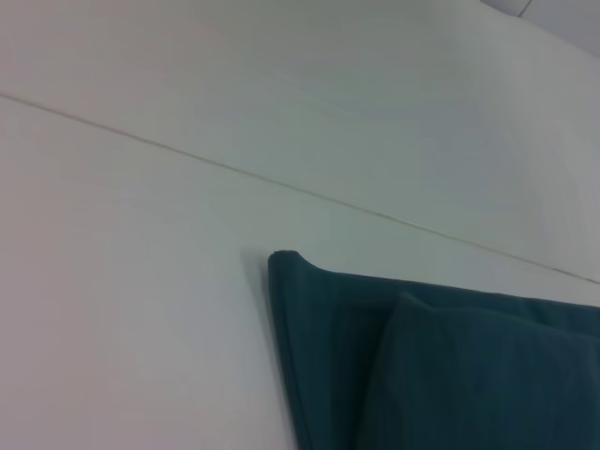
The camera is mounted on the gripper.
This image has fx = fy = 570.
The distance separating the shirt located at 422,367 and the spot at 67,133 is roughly 19.9 cm.
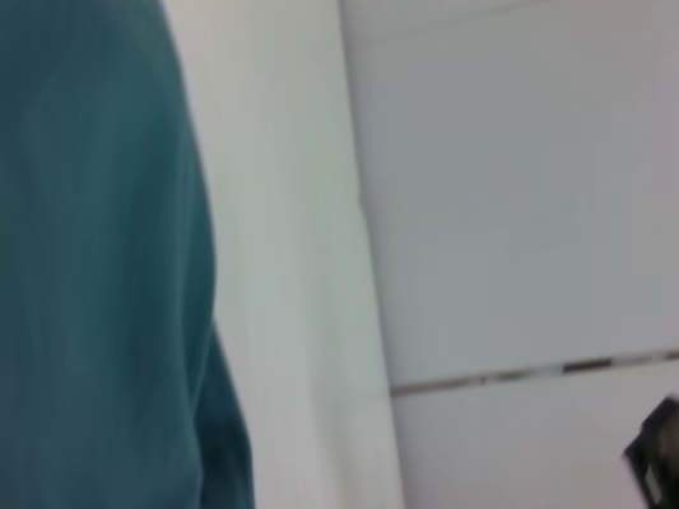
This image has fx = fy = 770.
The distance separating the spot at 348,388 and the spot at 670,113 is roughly 43.6 cm.
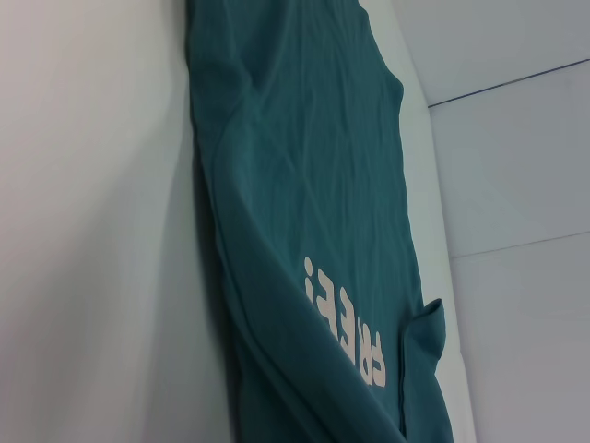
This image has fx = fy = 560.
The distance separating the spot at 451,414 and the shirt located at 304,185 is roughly 48.8 cm.
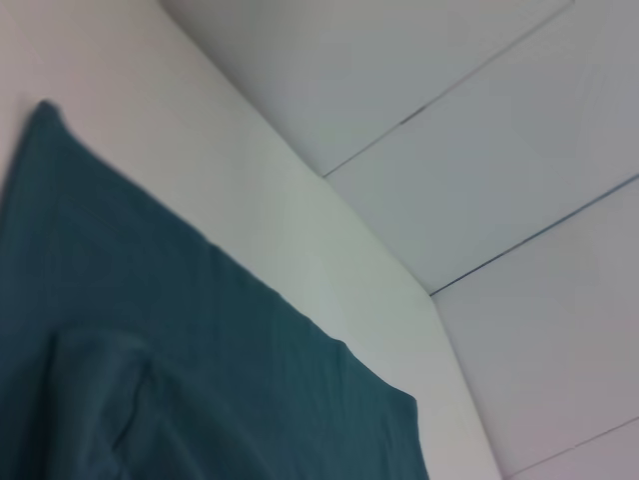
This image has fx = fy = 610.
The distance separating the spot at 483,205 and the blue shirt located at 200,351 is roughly 78.1 cm.
